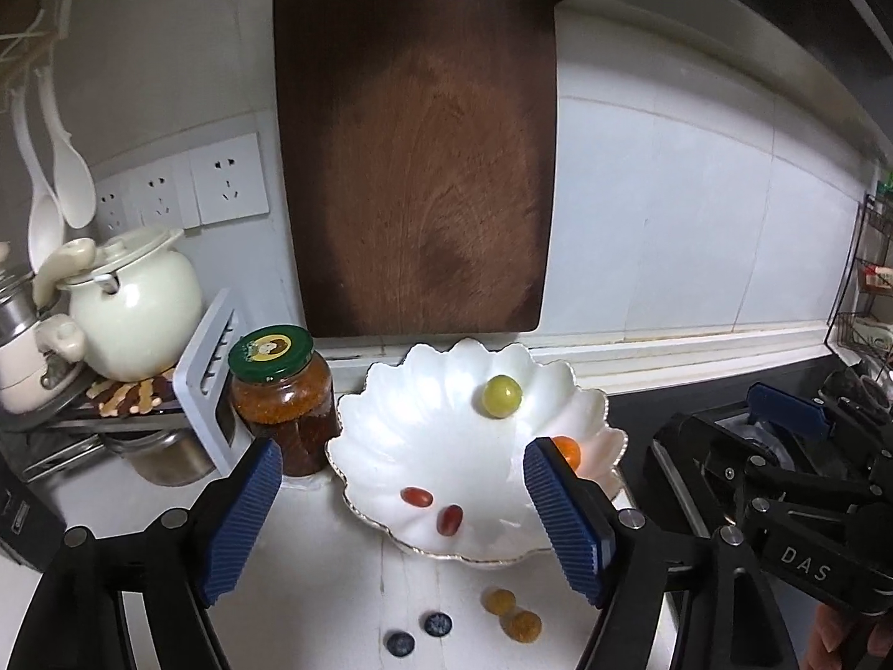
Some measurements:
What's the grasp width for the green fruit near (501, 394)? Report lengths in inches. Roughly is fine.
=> About 2 inches.
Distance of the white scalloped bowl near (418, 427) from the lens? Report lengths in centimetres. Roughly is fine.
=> About 43 centimetres.
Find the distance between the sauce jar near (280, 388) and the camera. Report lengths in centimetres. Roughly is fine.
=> About 32 centimetres.
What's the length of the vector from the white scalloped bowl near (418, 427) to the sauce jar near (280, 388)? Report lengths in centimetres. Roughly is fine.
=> About 17 centimetres.
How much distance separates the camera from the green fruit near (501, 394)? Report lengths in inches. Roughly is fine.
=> About 16 inches.
